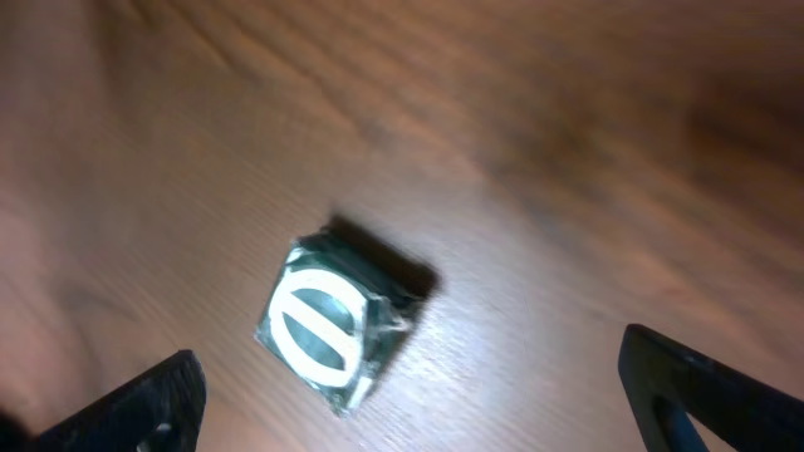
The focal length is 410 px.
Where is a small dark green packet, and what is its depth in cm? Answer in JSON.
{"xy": [336, 324], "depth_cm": 17.2}
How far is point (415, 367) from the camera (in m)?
0.194
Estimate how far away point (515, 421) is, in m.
0.178
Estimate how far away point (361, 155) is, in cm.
19.1
